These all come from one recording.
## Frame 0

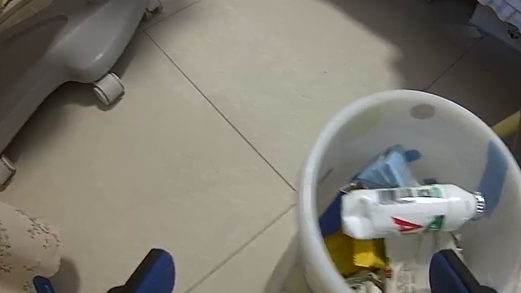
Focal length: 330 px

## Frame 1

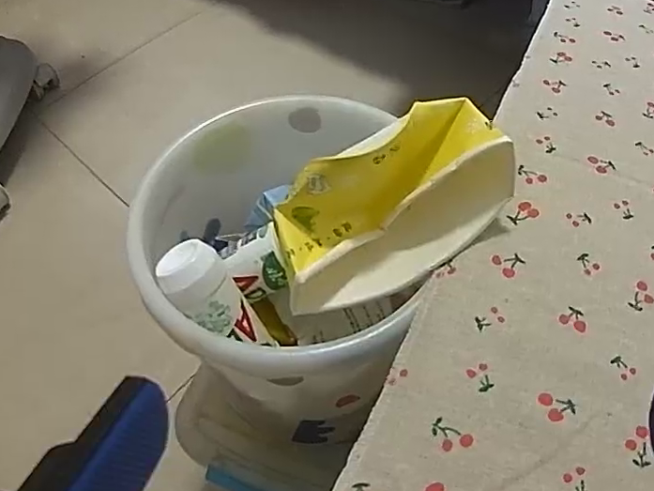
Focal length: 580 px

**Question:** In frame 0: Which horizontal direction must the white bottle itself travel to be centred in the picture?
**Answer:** Left.

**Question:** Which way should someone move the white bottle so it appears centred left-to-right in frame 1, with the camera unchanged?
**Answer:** Right.

